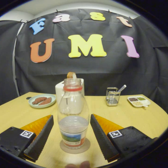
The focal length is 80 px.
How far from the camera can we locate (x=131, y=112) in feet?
1.057

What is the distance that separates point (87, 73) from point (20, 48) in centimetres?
100.9

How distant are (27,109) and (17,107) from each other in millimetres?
117

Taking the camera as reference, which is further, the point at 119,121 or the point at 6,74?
the point at 6,74

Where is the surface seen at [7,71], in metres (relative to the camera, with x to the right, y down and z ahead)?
(-0.947, -0.196, 0.581)

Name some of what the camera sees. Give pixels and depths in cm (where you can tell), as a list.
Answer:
- wire holder [112, 96]
- tabletop [130, 118]: 28.1 cm
- round coaster [75, 151]
- white container [60, 92]: 32.3 cm
- clear plastic bottle [73, 116]
- small divided tray [139, 101]

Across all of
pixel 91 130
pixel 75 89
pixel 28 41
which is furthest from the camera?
pixel 28 41

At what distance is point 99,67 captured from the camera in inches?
24.33

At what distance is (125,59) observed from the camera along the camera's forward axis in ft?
1.918

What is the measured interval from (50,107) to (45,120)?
1.085 ft

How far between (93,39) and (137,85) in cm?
63.7

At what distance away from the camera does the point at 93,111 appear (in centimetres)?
37.1

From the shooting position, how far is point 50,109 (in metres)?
0.385

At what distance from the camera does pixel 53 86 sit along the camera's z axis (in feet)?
2.238

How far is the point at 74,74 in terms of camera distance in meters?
0.396

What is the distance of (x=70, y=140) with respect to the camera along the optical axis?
11.8 centimetres

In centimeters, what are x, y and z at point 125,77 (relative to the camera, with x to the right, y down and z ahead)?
(36.7, -6.9, 61.1)

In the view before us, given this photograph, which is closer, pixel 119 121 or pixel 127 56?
pixel 119 121
